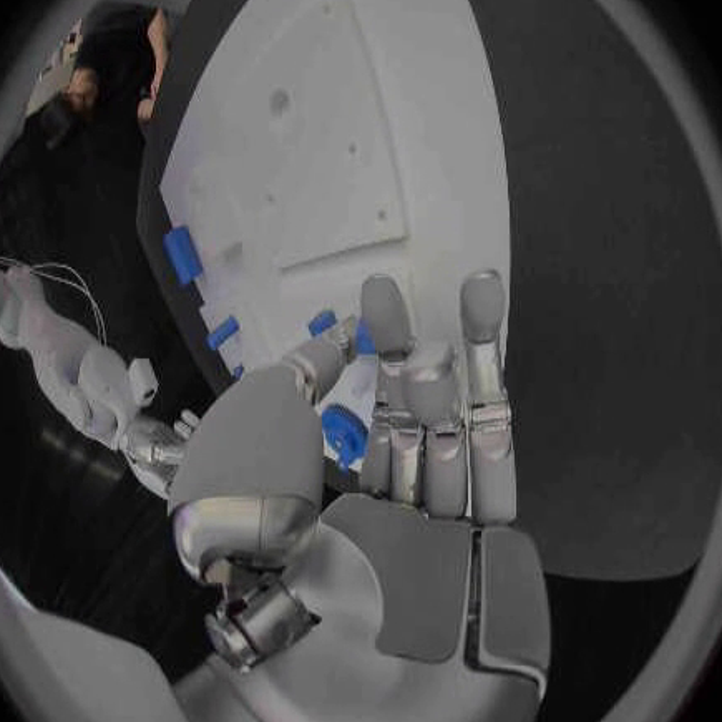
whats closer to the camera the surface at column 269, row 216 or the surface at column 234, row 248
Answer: surface at column 269, row 216
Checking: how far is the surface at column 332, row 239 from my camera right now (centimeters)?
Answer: 12.4
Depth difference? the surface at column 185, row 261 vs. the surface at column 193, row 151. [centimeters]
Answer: 7.1
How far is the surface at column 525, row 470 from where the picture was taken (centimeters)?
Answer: 15.1
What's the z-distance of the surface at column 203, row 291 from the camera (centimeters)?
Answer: 28.1
